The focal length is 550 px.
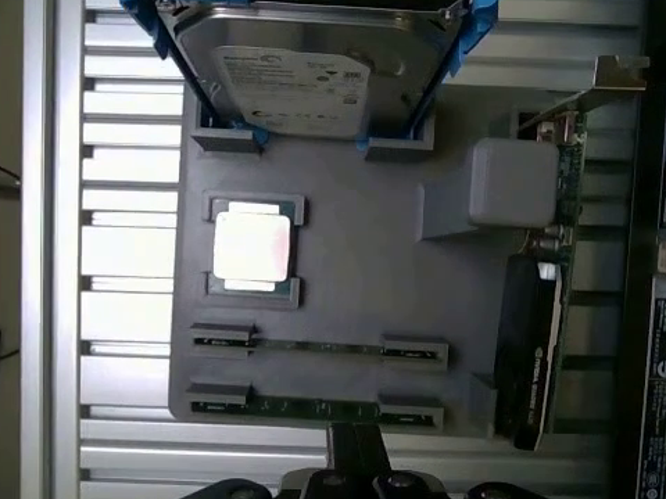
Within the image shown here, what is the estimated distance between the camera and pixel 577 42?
335 mm

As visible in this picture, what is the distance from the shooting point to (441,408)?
0.302m

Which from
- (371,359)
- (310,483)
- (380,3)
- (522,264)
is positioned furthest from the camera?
(371,359)

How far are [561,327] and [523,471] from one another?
0.416ft

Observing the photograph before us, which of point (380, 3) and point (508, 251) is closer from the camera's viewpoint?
point (380, 3)

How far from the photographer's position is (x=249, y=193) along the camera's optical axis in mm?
311

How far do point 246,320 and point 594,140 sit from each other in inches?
9.15

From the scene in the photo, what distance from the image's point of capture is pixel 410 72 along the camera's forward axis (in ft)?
0.717

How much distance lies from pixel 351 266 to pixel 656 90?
19.7 centimetres

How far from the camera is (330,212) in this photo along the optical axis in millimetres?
323

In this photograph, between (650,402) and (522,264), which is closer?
(522,264)

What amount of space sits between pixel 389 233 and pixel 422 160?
0.153 ft

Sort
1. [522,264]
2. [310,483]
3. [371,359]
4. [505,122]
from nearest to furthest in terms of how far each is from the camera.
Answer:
[310,483] < [522,264] < [505,122] < [371,359]

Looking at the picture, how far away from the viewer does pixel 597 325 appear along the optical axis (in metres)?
0.330

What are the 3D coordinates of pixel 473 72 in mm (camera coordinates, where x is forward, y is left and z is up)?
(332, -83, 104)

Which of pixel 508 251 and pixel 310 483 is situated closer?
pixel 310 483

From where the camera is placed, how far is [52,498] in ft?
1.064

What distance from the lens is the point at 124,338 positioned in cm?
32.5

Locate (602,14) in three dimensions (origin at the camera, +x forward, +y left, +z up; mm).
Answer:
(335, -159, 138)

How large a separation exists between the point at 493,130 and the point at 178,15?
0.197 m

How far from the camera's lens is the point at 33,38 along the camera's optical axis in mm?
326

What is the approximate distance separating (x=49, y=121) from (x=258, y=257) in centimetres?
15.6

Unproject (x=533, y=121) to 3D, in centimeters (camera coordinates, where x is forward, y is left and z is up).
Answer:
(27.0, -9.6, 6.1)
